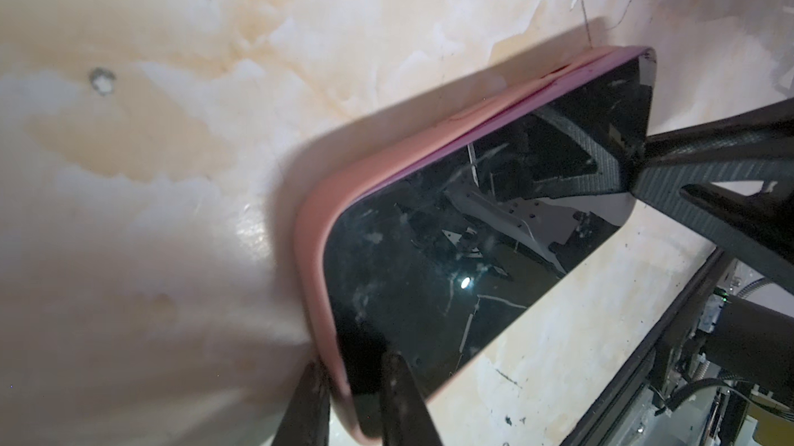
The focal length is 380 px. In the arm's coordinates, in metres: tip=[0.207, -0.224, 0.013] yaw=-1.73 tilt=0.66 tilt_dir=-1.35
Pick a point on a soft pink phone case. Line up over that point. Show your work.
Soft pink phone case: at (490, 114)
Spot straight below the gripper: (349, 385)
Error right in the image ≈ 0.040 m
Error up in the image ≈ 0.061 m
Image right, in the arm's axes = (cos(yaw), sin(yaw)) = (cos(-1.73), sin(-1.73)) = (-0.159, -0.987)
Image up, in the arm's axes = (-sin(yaw), cos(yaw)) = (0.987, -0.159)
Move = error right × image right + error up × image up = 0.040 × (-0.159, -0.987) + 0.061 × (0.987, -0.159) = (0.054, -0.049) m
New position = tip + move = (0.207, -0.224) + (0.054, -0.049) = (0.261, -0.273) m
Distance to move = √(0.054² + (-0.049)²) = 0.073 m
Lined up before the move (within 0.02 m)? 0.073 ≥ 0.02, so no
